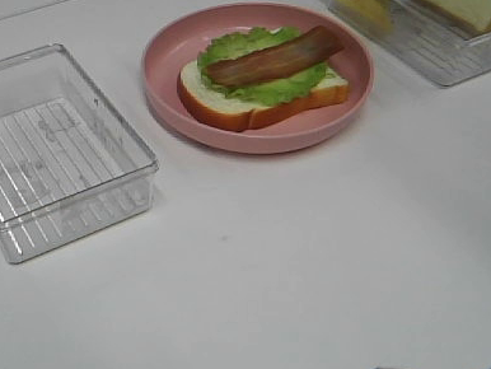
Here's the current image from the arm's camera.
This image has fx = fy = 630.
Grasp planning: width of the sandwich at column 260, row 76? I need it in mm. About 134 mm across.
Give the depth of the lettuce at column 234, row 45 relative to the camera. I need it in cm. Its depth is about 59.9 cm.
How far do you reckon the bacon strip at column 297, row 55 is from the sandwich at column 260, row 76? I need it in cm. ~4.1 cm
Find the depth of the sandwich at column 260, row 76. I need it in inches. I'd say 21.8 in.
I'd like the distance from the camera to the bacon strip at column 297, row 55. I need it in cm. Maybe 56.2 cm.
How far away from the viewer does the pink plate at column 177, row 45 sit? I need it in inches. About 24.7 in from the camera.
